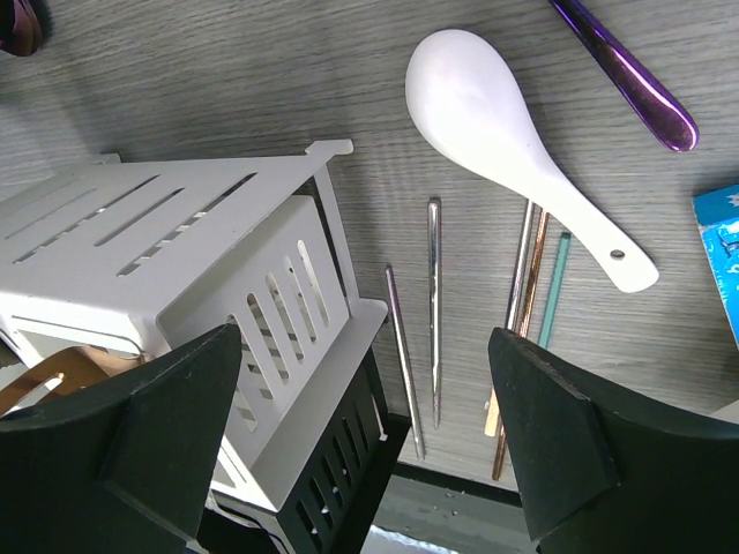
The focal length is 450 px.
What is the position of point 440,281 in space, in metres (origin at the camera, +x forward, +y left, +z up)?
(0.243, -0.037, -0.002)

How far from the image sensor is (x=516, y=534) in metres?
0.371

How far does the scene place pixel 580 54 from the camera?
6.22 inches

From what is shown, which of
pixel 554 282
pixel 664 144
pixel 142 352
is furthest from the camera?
pixel 554 282

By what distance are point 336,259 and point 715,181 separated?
173mm

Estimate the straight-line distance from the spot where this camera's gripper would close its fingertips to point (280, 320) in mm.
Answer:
56

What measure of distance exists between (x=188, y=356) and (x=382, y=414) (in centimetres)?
24.1

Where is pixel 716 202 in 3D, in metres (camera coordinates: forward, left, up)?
(0.159, -0.123, 0.026)

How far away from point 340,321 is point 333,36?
135 mm

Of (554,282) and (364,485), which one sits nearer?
(554,282)

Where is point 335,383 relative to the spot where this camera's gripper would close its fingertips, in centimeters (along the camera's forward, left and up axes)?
(8.2, 1.6, -3.7)

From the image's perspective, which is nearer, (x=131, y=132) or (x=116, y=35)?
(x=116, y=35)

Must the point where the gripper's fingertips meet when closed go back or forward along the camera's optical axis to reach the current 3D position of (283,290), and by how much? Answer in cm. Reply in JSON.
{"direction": "forward", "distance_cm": 4.4}

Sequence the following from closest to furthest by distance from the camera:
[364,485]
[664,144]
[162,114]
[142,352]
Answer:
[142,352]
[664,144]
[162,114]
[364,485]

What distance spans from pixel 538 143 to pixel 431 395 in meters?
0.190

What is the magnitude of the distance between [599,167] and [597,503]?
14.0 centimetres

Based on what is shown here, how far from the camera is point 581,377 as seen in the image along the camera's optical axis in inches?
3.81

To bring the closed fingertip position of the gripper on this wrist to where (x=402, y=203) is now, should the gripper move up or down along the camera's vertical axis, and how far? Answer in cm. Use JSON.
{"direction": "up", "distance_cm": 5.4}

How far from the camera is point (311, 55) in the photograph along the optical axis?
0.646 feet

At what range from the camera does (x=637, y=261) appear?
0.623 ft

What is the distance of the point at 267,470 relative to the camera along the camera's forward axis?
0.630 ft

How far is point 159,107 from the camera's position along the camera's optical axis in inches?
9.76

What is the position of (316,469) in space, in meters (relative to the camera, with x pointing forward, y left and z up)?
(0.232, 0.028, -0.099)

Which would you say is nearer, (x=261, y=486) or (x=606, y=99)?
(x=606, y=99)

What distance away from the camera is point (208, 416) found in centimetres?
11.8

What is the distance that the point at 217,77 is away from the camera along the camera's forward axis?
0.222 m

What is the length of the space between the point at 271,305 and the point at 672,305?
0.578ft
